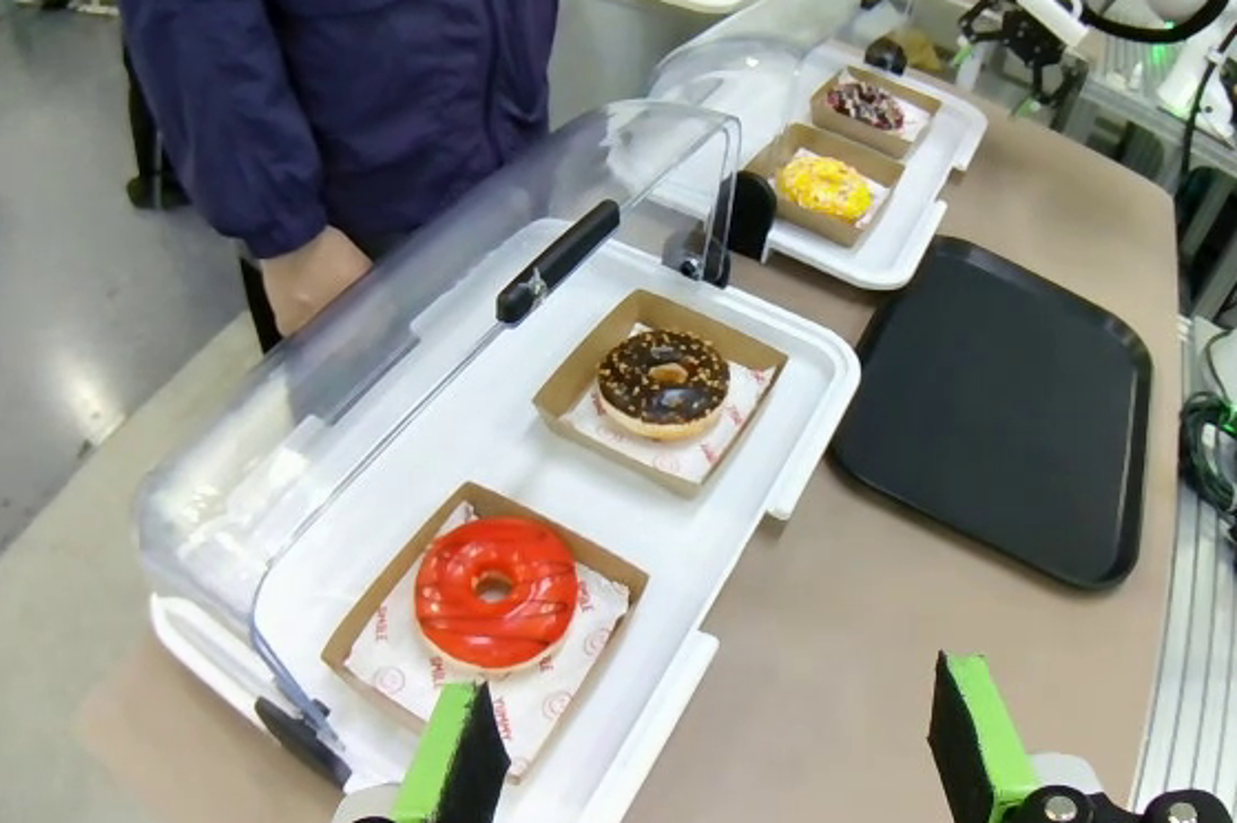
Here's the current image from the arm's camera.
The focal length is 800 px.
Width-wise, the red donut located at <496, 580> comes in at 9 cm.
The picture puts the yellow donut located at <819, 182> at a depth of 73 cm.
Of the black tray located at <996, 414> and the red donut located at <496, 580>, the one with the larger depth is the black tray.
